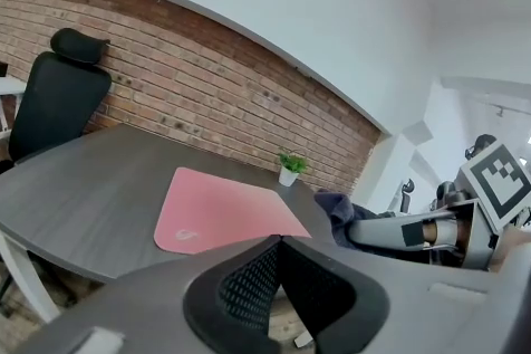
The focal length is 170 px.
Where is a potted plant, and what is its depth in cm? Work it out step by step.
Location: (293, 165)
Endpoints: (292, 154), (292, 183)
Apparent span = 183 - 154 = 29 px
True span ≈ 16.7 cm
Depth = focal length * true span / apparent span = 170 * 16.7 / 29 = 97.9 cm
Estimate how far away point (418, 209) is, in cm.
232.3
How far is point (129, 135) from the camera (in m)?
0.599
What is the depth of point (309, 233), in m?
0.536
